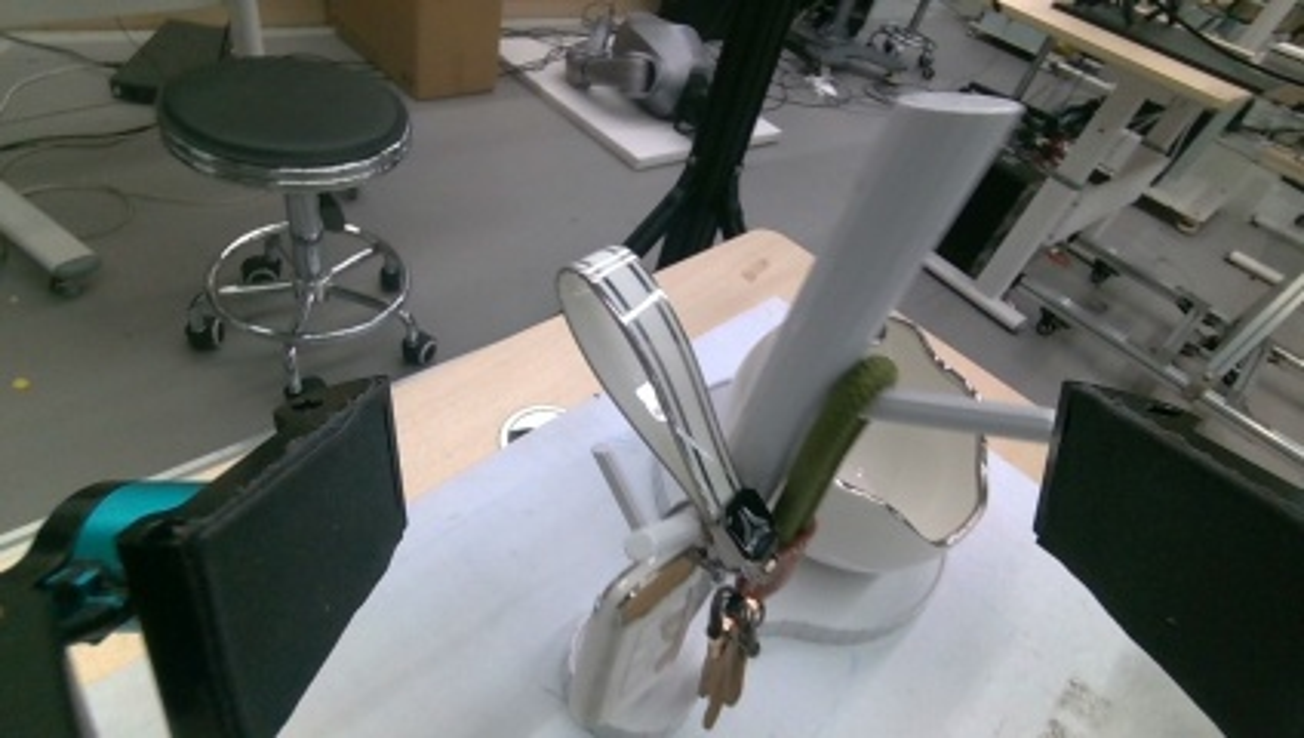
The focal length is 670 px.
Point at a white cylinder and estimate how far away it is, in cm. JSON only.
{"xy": [948, 130], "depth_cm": 11.3}
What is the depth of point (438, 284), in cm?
140.5
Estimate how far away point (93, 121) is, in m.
1.498
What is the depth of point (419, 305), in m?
1.345
